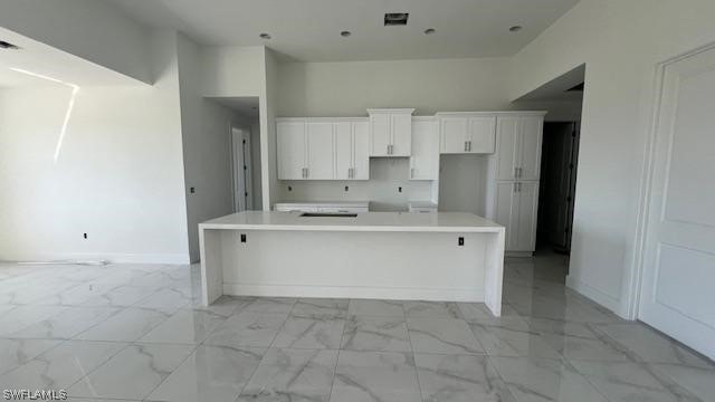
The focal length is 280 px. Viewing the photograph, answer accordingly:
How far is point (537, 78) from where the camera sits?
3975mm

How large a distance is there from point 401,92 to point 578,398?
4.57 meters

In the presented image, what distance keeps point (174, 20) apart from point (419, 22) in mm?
3133

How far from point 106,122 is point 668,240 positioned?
6.47m

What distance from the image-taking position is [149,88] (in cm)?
389

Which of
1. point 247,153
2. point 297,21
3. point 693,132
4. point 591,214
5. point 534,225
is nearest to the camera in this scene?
point 693,132

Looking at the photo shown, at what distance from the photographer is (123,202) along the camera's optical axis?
4094 mm

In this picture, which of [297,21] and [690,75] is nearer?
[690,75]

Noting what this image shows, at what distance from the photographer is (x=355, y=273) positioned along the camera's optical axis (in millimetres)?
2961

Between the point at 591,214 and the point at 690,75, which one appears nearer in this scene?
the point at 690,75

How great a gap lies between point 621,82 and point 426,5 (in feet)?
6.95

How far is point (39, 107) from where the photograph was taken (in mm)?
4066

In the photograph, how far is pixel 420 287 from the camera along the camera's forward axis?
2922 mm

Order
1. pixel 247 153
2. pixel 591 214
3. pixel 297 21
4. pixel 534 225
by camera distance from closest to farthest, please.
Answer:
pixel 591 214
pixel 297 21
pixel 534 225
pixel 247 153

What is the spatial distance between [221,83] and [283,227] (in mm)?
3097

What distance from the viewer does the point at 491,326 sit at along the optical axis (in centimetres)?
245

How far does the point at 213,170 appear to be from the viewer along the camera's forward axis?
471 cm

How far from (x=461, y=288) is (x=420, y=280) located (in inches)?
16.9

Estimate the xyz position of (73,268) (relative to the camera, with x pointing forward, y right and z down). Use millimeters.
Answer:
(3928, -3979, 946)

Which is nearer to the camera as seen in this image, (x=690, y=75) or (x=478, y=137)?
(x=690, y=75)

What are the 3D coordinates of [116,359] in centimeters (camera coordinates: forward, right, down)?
(201, -172, 113)

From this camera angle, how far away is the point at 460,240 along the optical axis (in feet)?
9.29

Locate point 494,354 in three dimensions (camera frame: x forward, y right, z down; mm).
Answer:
(2059, 1004, 1127)
